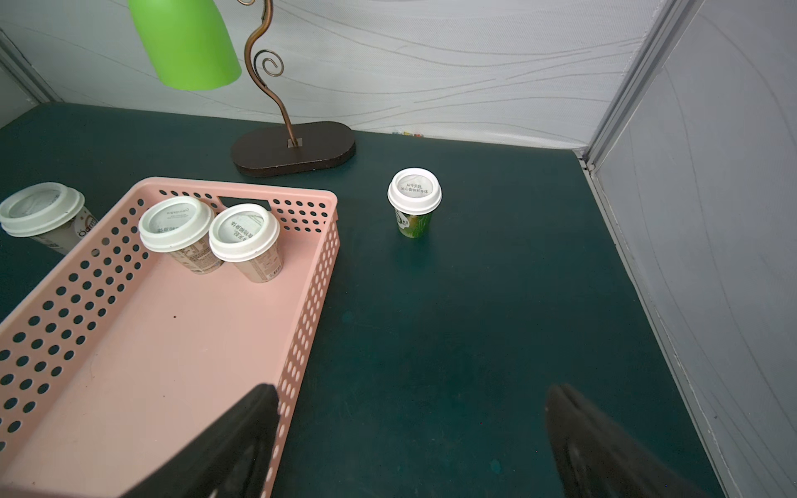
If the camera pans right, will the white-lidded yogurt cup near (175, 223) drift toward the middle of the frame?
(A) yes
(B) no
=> (B) no
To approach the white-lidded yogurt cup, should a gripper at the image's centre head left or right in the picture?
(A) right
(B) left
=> (B) left
